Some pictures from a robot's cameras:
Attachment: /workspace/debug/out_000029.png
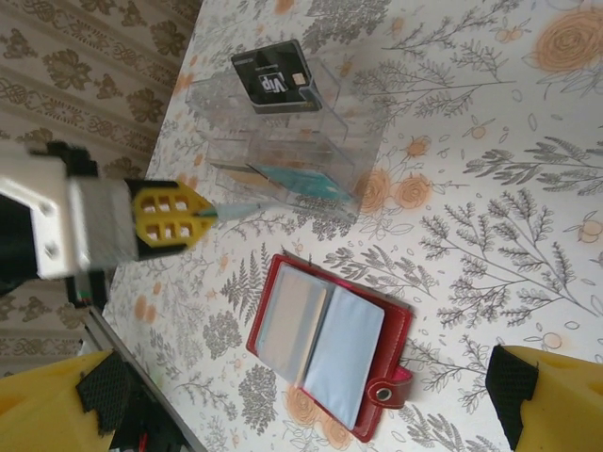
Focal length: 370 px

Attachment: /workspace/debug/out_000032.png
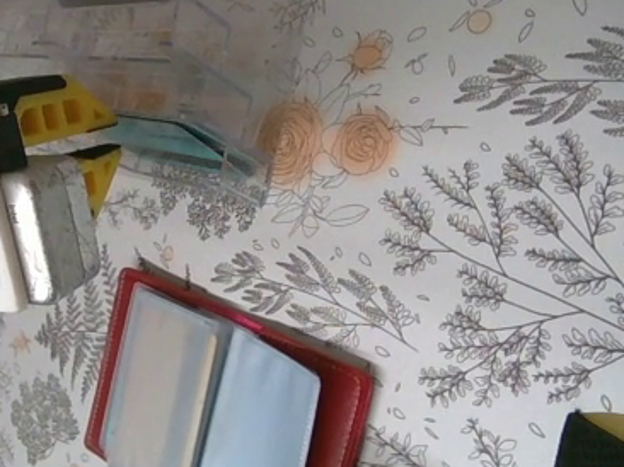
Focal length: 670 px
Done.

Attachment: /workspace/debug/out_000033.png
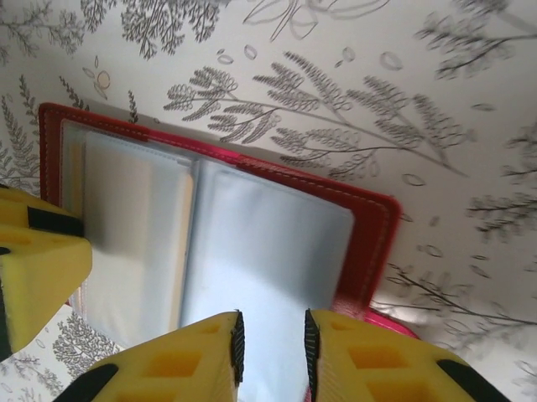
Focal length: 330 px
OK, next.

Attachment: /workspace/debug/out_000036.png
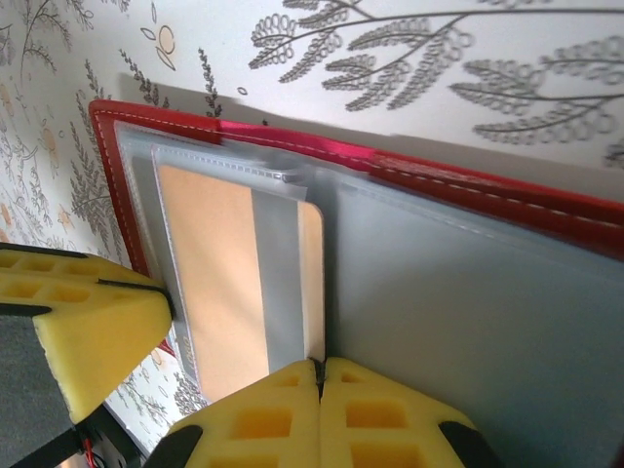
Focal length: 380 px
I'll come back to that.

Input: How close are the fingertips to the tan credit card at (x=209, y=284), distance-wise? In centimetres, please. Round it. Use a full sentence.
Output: The gap between the jaw tips and the tan credit card at (x=209, y=284) is about 4 cm.
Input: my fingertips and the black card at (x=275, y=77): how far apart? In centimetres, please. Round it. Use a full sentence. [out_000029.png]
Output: Distance from the claw tips to the black card at (x=275, y=77) is estimated at 26 cm.
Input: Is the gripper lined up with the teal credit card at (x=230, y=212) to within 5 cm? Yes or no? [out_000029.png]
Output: No.
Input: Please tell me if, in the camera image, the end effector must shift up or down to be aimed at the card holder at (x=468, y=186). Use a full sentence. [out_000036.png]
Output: Seen from the hand camera, aiming at the card holder at (x=468, y=186) calls for a shift up.
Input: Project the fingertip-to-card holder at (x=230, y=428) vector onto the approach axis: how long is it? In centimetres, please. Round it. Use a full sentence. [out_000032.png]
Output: The fingertips would draw even with the card holder at (x=230, y=428) after a forward move of 15 cm.
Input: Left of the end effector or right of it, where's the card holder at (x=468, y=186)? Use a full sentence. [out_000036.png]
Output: The lateral correction needed for the card holder at (x=468, y=186) is to the right.
